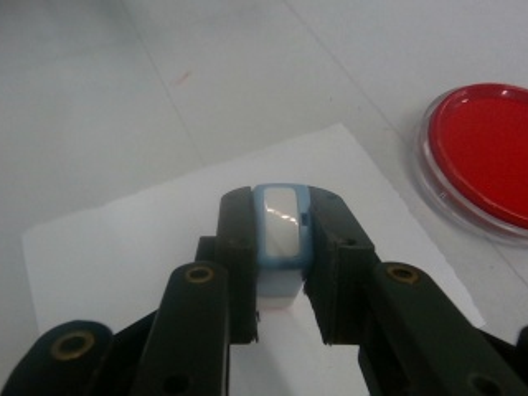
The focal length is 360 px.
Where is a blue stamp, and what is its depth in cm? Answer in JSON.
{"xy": [279, 236], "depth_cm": 8.8}
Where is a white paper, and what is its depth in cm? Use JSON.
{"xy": [146, 240], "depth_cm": 14.0}
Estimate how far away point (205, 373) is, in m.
0.05
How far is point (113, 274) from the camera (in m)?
0.13
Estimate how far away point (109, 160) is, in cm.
15.8
